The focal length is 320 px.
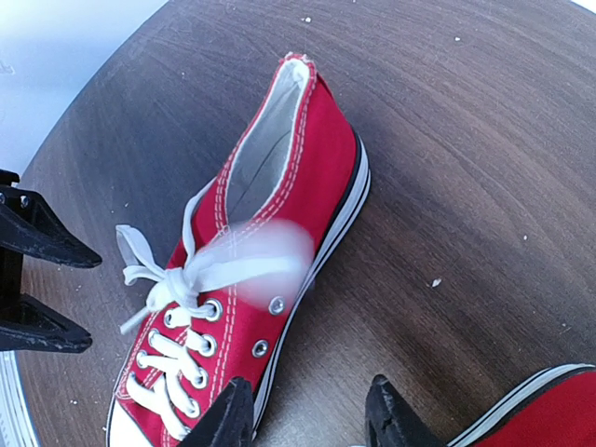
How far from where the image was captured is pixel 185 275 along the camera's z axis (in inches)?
4.81

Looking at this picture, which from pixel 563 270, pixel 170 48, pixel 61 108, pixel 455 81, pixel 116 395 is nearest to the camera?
pixel 563 270

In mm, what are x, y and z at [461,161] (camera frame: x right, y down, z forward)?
(90, -34, 161)

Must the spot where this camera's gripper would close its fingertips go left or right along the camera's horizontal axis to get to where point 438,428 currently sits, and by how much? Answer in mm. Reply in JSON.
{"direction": "right", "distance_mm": 63}

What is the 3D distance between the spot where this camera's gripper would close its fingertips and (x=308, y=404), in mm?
67

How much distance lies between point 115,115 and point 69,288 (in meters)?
0.210

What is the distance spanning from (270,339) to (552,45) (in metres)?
0.275

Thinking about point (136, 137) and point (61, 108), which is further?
point (61, 108)

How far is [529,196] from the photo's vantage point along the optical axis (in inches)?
5.52

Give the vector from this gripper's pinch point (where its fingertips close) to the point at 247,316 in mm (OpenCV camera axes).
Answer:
(-24, -17, 29)

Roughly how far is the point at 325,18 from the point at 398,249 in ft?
0.726

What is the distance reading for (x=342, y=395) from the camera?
0.142 metres

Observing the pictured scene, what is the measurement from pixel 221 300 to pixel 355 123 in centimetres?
13.6

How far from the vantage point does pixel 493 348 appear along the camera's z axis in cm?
12.4

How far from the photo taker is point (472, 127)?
0.165 metres

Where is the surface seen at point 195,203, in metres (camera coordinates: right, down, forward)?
(-0.052, -0.009, 0.147)

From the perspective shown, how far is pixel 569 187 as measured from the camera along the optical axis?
0.132m

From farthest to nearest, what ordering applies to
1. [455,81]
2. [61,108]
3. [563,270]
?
1. [61,108]
2. [455,81]
3. [563,270]

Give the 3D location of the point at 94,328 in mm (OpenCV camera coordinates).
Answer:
(-178, 91, 220)

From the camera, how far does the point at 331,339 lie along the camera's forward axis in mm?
155

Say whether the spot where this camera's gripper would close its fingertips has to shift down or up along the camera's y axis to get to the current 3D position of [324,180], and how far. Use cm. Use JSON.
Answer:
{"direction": "up", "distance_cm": 7.2}

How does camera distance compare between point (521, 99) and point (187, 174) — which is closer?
point (521, 99)

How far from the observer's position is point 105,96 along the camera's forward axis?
365 mm

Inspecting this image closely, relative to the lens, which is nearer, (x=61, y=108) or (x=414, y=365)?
(x=414, y=365)

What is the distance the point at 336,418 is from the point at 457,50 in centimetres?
24.8

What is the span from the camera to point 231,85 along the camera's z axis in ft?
0.837

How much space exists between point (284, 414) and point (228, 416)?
95 mm
